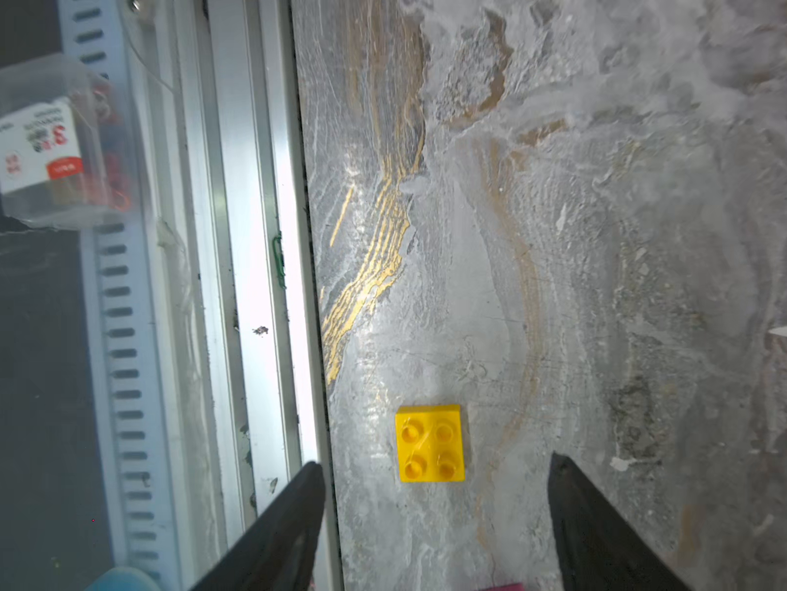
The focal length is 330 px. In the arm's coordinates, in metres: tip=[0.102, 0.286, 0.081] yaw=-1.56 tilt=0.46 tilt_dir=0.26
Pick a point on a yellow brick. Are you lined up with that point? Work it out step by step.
Yellow brick: at (426, 425)
Where the gripper would land: (446, 395)
Error right in the image ≈ -0.009 m
Error up in the image ≈ -0.011 m
Image right, in the arm's axes = (cos(yaw), sin(yaw)) = (cos(-1.56), sin(-1.56)) = (0.011, -1.000)
Image up, in the arm's axes = (-sin(yaw), cos(yaw)) = (1.000, 0.011)
Move = error right * image right + error up * image up = -0.009 * (0.011, -1.000) + (-0.011) * (1.000, 0.011) = (-0.011, 0.009) m
Target = tip + move = (0.102, 0.286) + (-0.011, 0.009) = (0.091, 0.295) m
Distance to move = sqrt((-0.011)^2 + 0.009^2) = 0.014 m
Lined up (within 0.02 m)? 0.014 < 0.02, so yes
